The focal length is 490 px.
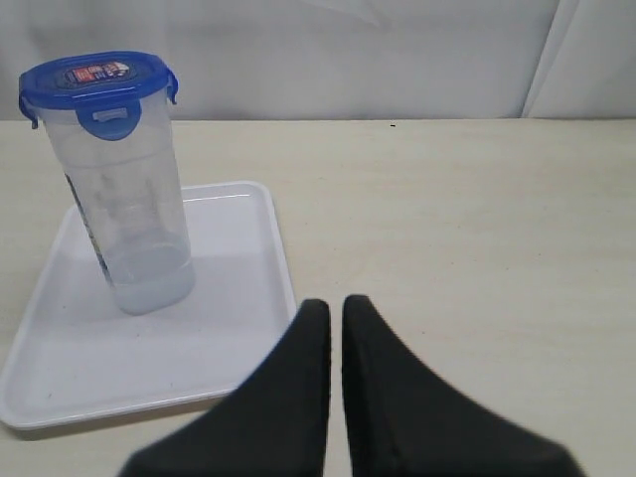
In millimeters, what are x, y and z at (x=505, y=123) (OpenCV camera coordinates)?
(271, -136, 709)

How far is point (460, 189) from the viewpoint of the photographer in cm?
55.1

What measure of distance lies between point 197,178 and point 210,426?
52.8cm

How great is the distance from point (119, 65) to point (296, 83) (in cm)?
37.6

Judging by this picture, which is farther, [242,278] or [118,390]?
[242,278]

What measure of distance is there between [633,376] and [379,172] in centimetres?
32.7

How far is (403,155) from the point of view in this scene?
0.622m

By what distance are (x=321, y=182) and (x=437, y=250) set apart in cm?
16.7

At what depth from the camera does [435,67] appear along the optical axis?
0.654 m

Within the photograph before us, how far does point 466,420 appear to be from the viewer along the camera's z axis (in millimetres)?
63

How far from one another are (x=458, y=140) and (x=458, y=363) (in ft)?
1.262

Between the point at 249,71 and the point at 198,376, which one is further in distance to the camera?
the point at 249,71

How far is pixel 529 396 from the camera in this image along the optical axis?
1.071ft

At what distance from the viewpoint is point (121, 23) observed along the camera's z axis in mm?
629

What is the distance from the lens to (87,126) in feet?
0.960

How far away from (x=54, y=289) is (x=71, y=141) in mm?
167

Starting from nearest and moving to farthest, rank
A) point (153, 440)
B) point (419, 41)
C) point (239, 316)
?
point (153, 440)
point (239, 316)
point (419, 41)

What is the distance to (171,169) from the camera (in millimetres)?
355

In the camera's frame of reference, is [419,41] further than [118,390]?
Yes

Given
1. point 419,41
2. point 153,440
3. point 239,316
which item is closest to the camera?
point 153,440

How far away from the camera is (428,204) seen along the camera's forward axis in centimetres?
52.4

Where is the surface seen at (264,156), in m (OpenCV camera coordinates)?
(-0.066, -0.078, 0.618)

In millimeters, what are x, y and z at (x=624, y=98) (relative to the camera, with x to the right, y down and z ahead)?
(420, -163, 676)
